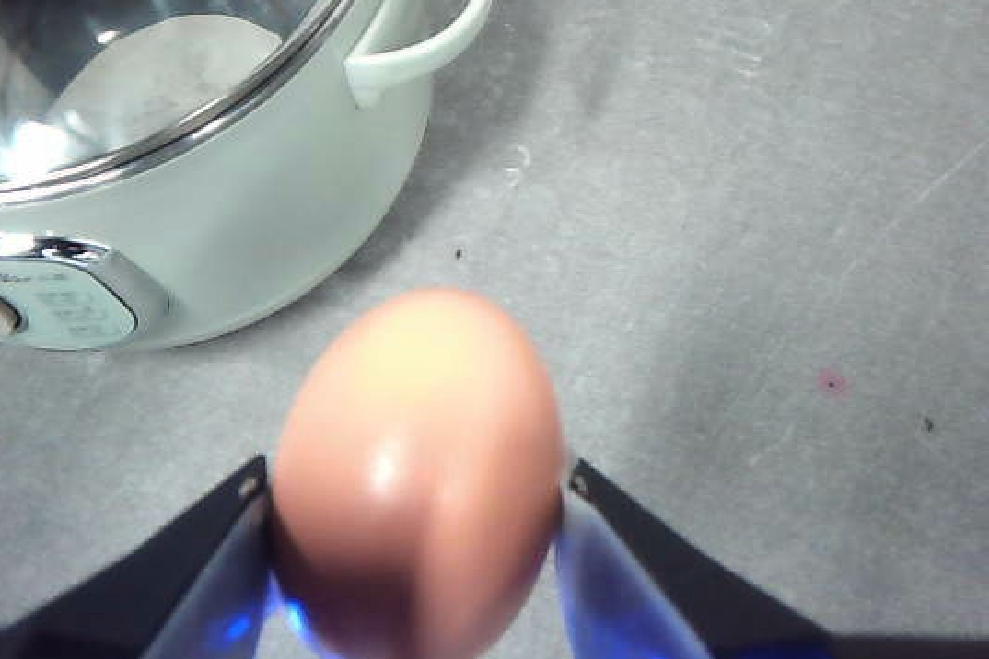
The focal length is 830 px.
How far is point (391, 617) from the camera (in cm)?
10.4
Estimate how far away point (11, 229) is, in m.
0.249
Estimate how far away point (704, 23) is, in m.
0.405
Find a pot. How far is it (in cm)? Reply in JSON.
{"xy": [124, 105], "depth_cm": 38.4}
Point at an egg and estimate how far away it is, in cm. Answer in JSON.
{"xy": [418, 466], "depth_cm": 10.3}
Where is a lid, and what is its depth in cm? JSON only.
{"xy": [34, 43], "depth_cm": 39.2}
